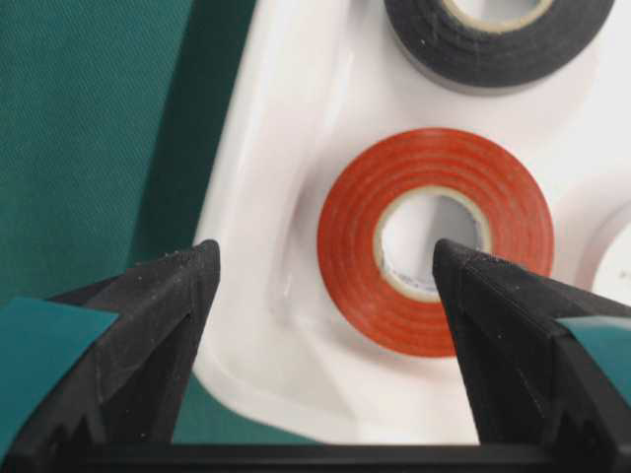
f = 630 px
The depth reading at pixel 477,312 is 119 millimetres.
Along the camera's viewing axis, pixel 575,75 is 196 millimetres out.
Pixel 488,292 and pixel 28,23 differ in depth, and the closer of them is pixel 488,292.
